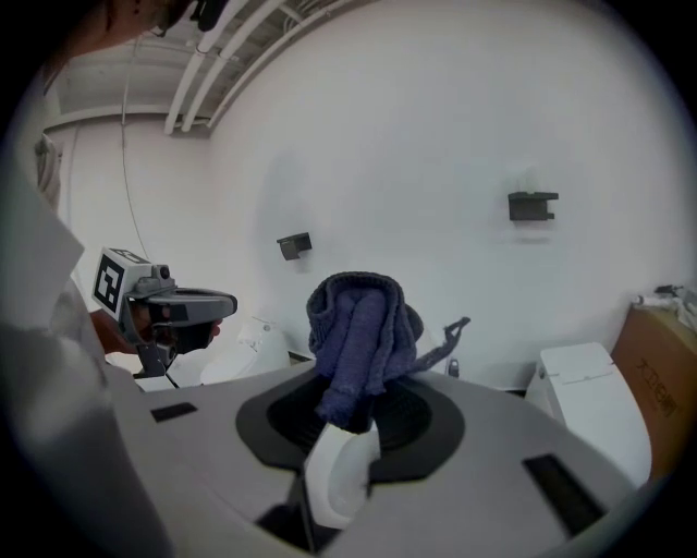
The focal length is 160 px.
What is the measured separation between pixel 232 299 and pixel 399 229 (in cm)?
67.0

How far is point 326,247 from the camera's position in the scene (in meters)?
0.90

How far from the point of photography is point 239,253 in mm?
1347

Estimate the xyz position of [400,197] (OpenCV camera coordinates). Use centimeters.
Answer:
(20.6, -35.3, 63.8)

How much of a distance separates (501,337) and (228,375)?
1534 millimetres

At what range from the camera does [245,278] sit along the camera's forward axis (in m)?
1.43

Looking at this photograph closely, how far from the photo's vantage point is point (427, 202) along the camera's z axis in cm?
59.5

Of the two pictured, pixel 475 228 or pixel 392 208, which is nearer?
pixel 475 228

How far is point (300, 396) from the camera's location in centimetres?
6.7

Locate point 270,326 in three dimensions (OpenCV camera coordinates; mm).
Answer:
(-567, 317, 1071)

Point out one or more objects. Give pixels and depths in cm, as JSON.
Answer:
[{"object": "cloth", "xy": [358, 334], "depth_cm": 8.7}]

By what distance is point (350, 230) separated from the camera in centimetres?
79.7

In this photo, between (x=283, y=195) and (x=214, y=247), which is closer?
(x=283, y=195)

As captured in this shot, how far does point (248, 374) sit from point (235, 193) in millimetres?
1391

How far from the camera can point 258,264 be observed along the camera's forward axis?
4.088ft

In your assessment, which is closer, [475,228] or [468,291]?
[475,228]

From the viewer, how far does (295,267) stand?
1.06 metres

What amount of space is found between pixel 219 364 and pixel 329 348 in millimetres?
1321
